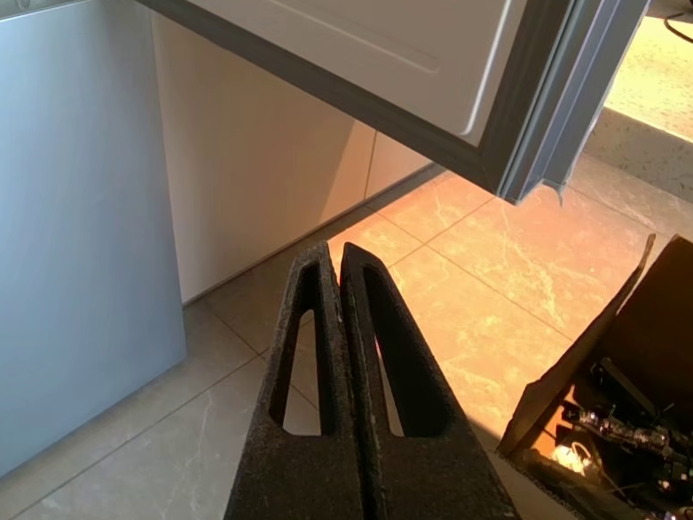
foreground pick, the spot at pixel (463,211) vs the spot at pixel (215,387): the spot at pixel (215,387)
the spot at pixel (297,134) depth value: 116.0 cm
depth reading for the spot at pixel (331,180): 134.7 cm
